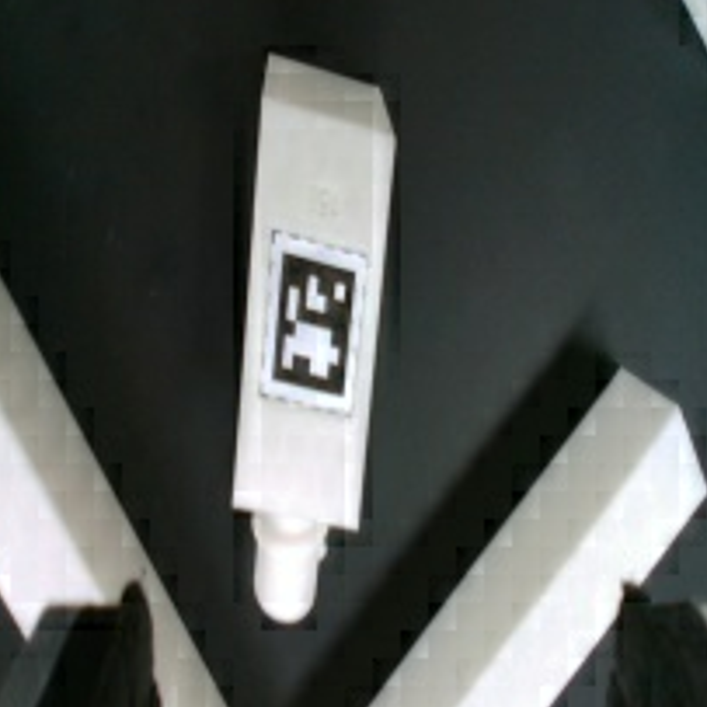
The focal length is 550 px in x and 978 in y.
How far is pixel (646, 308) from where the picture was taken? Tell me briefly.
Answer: Pixel (646, 308) has a depth from the camera of 197 mm.
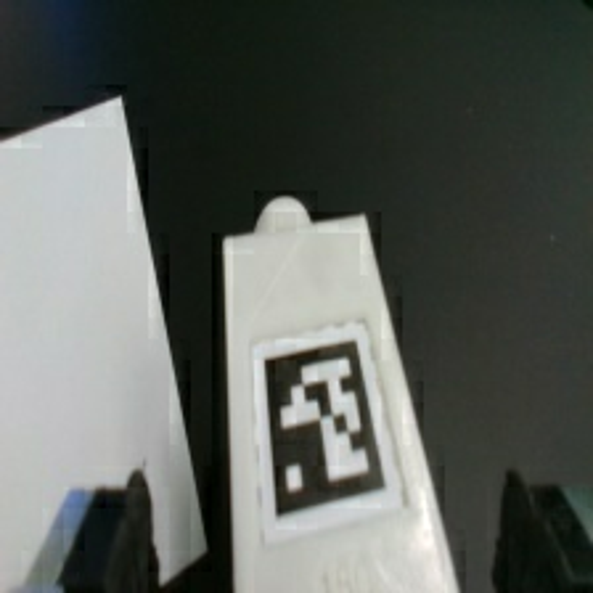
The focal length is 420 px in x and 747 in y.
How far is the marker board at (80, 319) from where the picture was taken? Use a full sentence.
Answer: The marker board at (80, 319) has a depth from the camera of 133 mm.
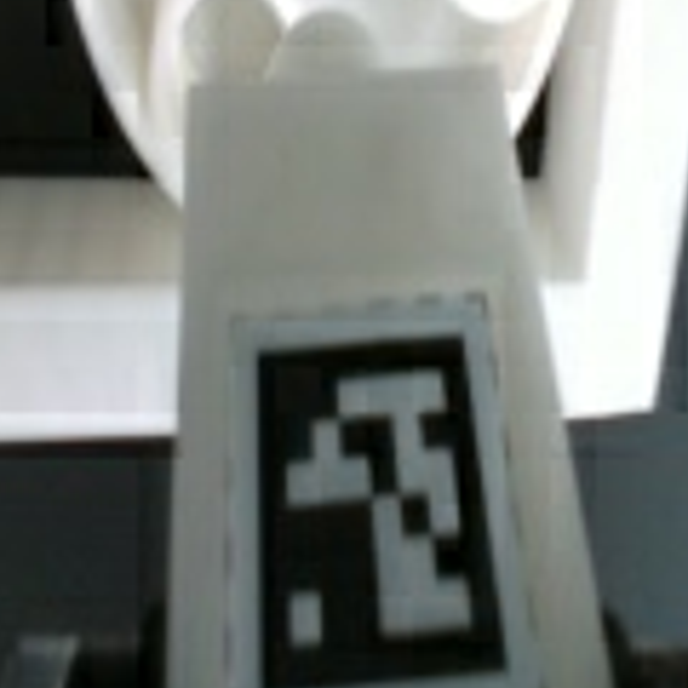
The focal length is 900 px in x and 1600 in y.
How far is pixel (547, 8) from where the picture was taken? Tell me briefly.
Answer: Pixel (547, 8) has a depth from the camera of 179 mm.
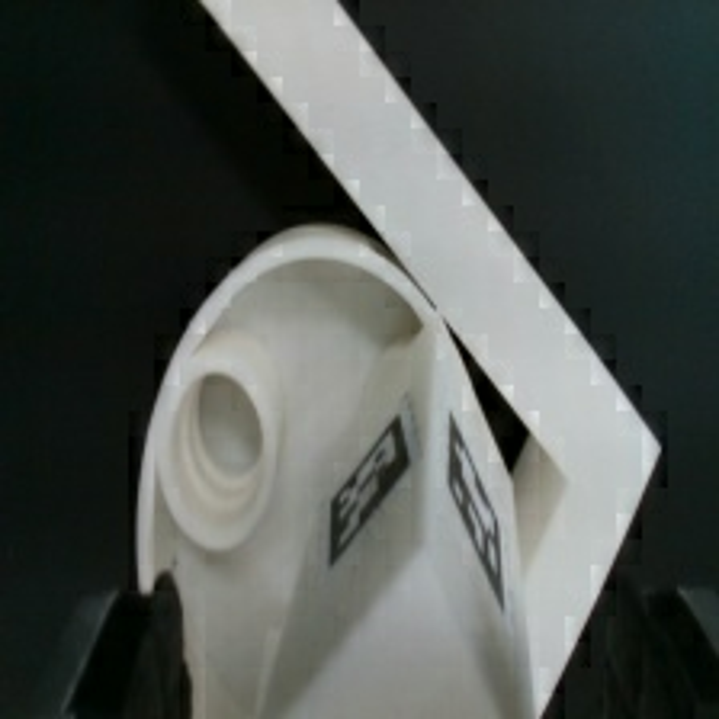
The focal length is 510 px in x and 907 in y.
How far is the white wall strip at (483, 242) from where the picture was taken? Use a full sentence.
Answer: The white wall strip at (483, 242) has a depth from the camera of 133 mm.
